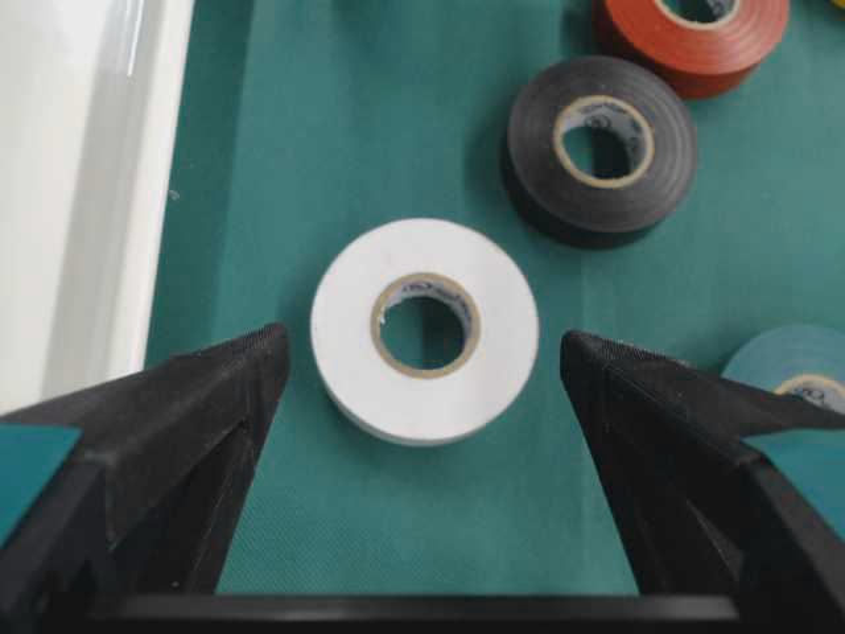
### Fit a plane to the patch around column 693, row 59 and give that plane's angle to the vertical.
87 deg

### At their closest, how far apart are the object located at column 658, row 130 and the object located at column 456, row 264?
0.8 inches

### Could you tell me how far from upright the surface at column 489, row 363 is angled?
87 deg

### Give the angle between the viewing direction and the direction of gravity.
17 deg

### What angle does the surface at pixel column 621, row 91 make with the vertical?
86 deg

